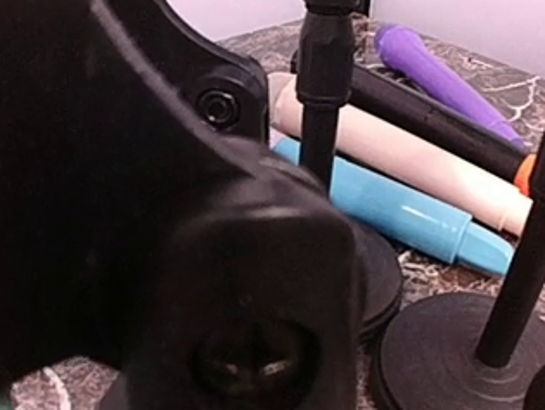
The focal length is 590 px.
**Depth ordering question: the spot at (398, 313) in front of the spot at (511, 307) relative to the camera? Reply YES or NO.**
NO

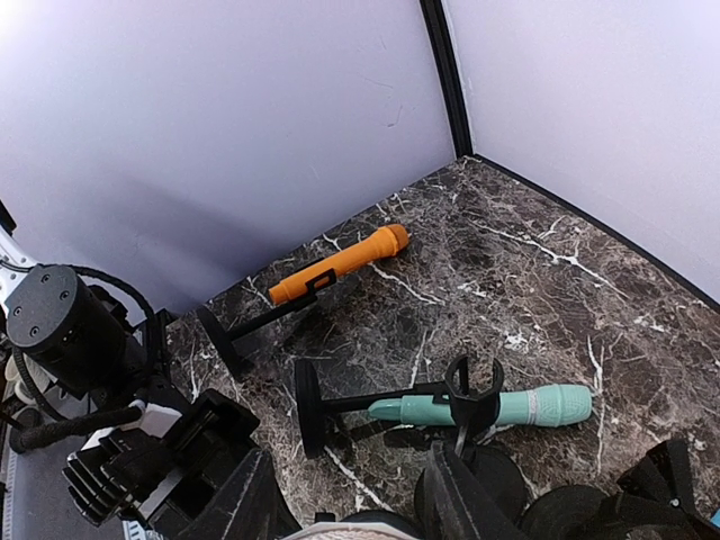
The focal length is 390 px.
**Depth ordering question: the spot at (303, 403) in front of the spot at (443, 133) relative to the camera? Reply YES or NO.**
YES

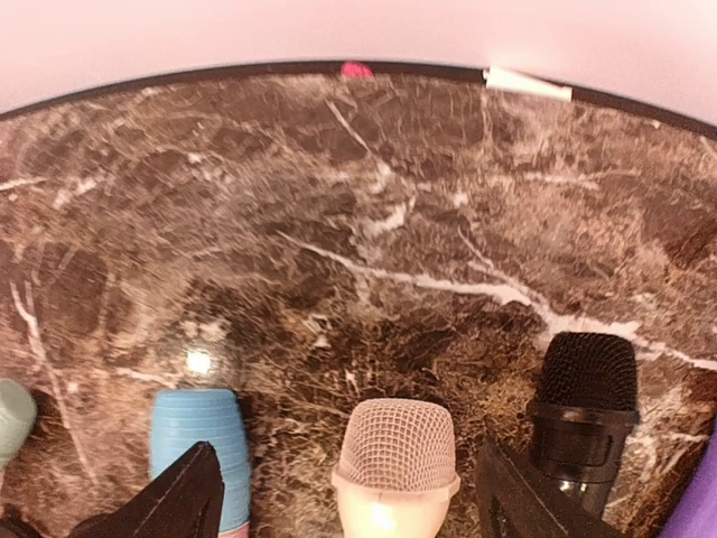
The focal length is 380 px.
**Depth ordering question: the spot at (225, 460) in front of the spot at (229, 104) relative to the camera? Reply YES or NO.**
YES

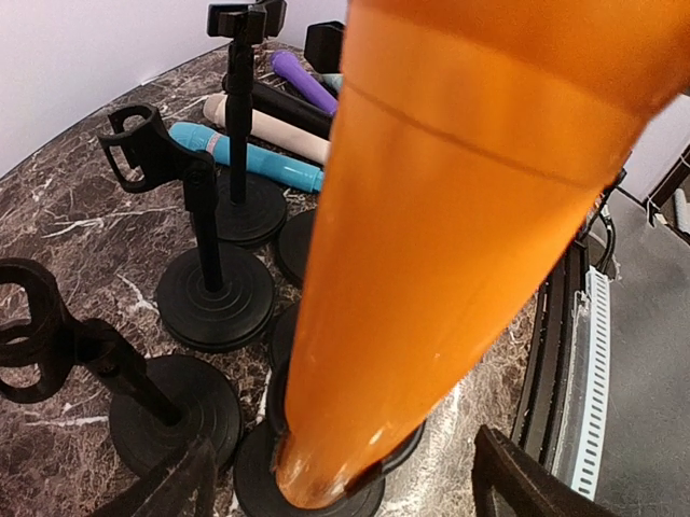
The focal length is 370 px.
**Depth ordering question: the spot at (386, 457) in front of the spot at (40, 271) relative to the camera? Reply YES or NO.**
YES

